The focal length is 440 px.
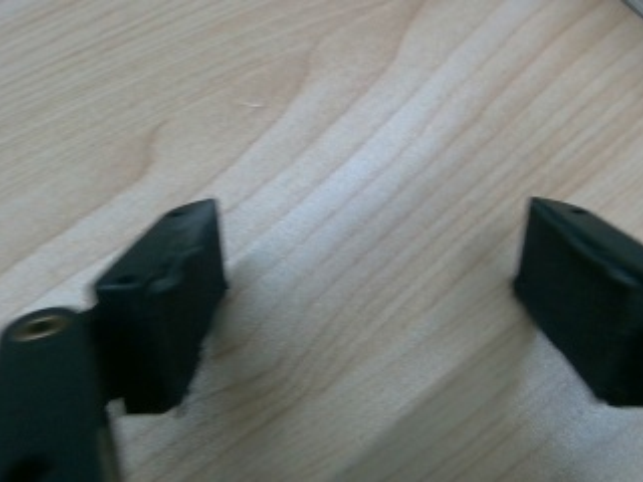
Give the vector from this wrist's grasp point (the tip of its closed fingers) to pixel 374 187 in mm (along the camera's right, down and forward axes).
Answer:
(4, -10, 9)

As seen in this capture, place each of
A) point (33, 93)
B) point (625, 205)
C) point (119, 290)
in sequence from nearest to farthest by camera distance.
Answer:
point (119, 290), point (625, 205), point (33, 93)

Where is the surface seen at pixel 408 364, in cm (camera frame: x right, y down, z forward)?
(2.0, 2.8, 9.7)

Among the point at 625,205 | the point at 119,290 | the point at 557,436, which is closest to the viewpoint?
the point at 119,290

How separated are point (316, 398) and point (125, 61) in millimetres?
117

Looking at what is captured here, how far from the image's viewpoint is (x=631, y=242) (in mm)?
71

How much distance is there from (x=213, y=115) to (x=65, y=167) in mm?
43

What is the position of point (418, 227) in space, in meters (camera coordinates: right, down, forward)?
(0.025, -0.003, 0.111)

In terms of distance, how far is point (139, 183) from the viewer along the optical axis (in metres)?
0.12

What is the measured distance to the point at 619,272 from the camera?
6.5 cm

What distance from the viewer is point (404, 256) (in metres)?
0.11

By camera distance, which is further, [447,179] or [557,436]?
[447,179]

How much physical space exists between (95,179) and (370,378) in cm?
8.9

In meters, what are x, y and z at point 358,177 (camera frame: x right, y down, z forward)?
(0.010, -0.017, 0.118)

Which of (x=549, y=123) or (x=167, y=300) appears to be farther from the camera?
(x=549, y=123)

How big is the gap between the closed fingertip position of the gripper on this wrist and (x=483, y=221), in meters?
0.03

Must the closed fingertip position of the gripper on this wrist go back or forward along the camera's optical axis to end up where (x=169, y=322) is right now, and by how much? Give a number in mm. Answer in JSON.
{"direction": "back", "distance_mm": 40}

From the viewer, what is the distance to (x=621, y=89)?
0.420ft

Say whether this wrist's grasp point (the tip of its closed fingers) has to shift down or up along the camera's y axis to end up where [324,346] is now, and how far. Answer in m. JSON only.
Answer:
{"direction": "down", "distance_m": 0.029}

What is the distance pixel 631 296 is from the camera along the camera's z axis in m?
0.06

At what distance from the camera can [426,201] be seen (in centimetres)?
11.4

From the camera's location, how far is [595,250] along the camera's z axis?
0.231 feet

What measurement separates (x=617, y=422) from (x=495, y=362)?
0.03 metres

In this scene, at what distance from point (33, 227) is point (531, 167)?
13.3 centimetres

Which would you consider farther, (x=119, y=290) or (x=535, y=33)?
(x=535, y=33)

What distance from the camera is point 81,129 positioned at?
128 millimetres

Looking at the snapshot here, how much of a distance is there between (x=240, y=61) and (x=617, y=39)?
0.403 feet
